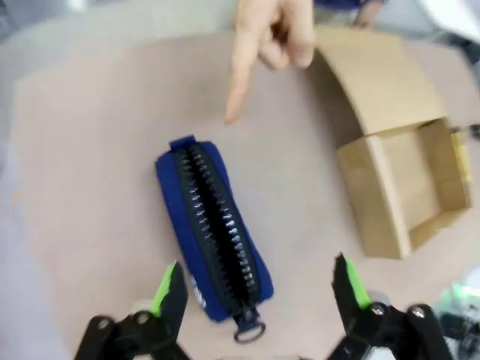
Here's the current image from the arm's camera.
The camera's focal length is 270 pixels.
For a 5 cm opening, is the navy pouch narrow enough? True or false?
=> false
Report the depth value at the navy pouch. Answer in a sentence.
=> The distance between the camera and the navy pouch comes out to 25.8 cm.
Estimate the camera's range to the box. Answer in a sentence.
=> The scene depth at the box is 46.2 cm.
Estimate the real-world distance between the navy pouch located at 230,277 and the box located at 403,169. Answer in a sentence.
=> Taking depth into account, the navy pouch located at 230,277 and the box located at 403,169 are 40.5 cm apart.
